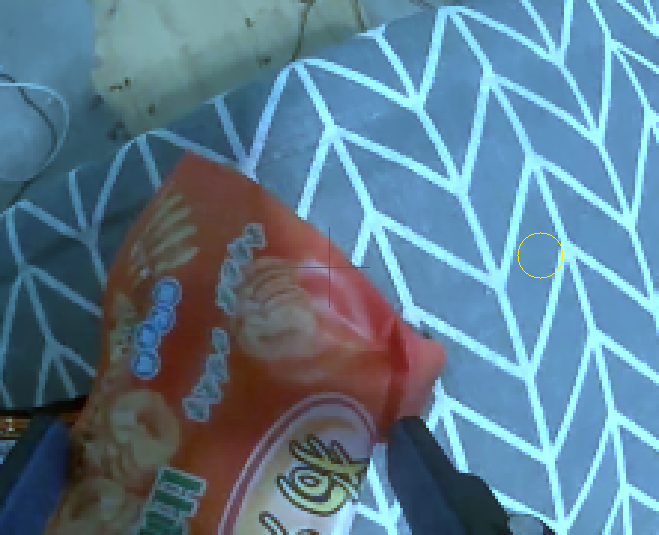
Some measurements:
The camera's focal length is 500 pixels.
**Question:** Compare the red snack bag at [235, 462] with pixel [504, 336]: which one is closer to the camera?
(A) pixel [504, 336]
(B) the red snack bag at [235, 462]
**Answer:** (B) the red snack bag at [235, 462]

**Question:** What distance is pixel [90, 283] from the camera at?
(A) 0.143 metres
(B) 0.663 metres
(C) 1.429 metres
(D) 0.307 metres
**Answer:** (A) 0.143 metres

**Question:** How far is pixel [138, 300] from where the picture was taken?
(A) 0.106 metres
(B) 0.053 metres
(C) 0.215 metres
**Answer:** (A) 0.106 metres

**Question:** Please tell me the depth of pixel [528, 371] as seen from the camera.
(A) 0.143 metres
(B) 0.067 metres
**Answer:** (A) 0.143 metres

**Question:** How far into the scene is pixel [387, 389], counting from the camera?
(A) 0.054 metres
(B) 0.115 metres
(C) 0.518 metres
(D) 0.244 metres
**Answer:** (B) 0.115 metres

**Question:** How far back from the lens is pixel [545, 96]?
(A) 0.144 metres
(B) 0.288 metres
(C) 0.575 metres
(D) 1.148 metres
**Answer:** (A) 0.144 metres

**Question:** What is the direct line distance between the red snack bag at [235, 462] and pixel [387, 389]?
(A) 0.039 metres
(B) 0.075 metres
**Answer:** (A) 0.039 metres

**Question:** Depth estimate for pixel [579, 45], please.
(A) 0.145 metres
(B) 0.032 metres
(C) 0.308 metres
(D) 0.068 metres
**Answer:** (A) 0.145 metres

